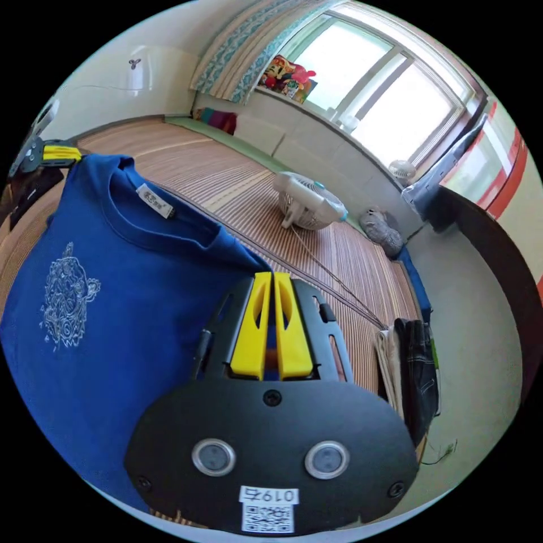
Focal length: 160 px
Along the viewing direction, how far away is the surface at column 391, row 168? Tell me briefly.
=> 134 centimeters or so.
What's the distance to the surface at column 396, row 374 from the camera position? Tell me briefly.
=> It's roughly 41 centimeters from the lens.
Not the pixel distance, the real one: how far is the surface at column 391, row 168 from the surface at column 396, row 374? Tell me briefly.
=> Just about 211 centimeters.
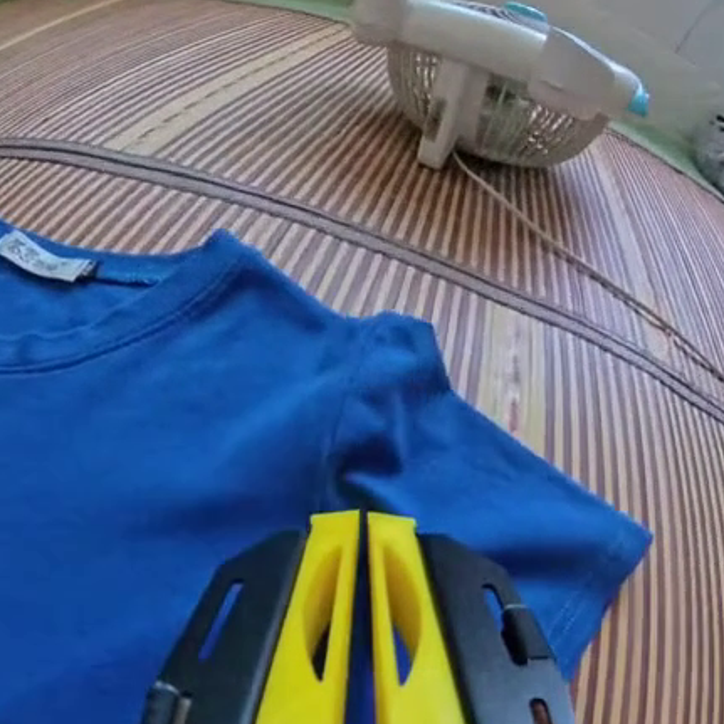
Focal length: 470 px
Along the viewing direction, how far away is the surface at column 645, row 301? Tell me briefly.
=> 54 centimeters or so.
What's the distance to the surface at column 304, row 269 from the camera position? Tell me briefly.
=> It's roughly 40 centimeters from the lens.
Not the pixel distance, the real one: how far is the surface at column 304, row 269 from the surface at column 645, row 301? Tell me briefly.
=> Just about 42 centimeters.
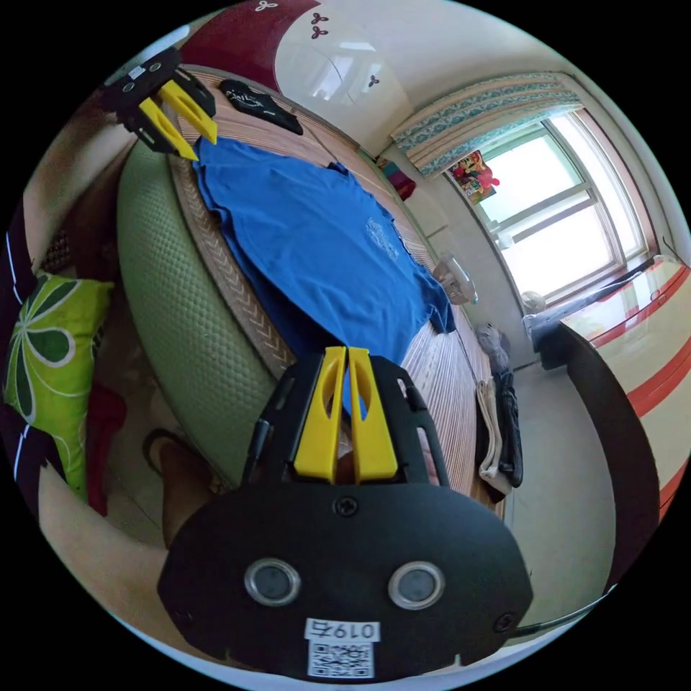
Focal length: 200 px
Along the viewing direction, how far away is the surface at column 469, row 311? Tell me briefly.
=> 219 centimeters or so.
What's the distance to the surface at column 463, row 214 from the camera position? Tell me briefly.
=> It's roughly 181 centimeters from the lens.
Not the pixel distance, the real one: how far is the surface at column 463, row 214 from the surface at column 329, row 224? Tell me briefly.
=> Just about 229 centimeters.
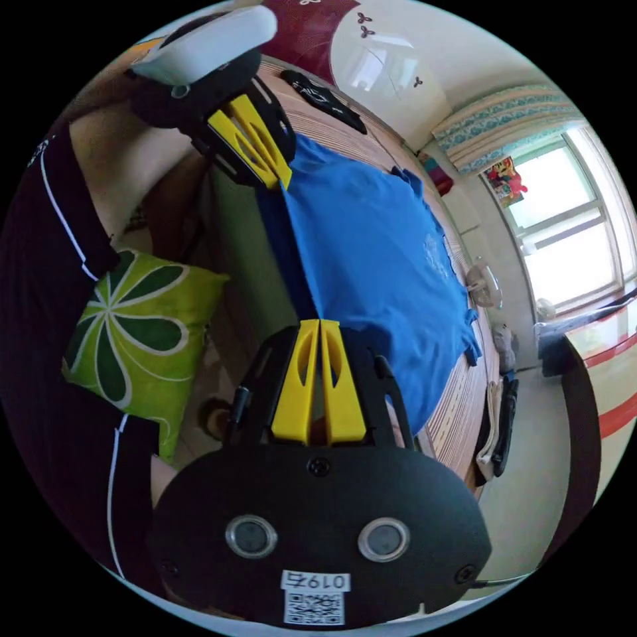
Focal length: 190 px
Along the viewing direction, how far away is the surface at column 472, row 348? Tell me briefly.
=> 59 centimeters or so.
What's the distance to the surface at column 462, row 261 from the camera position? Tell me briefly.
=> It's roughly 127 centimeters from the lens.
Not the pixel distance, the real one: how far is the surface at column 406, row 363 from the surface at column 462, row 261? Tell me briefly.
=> Just about 152 centimeters.
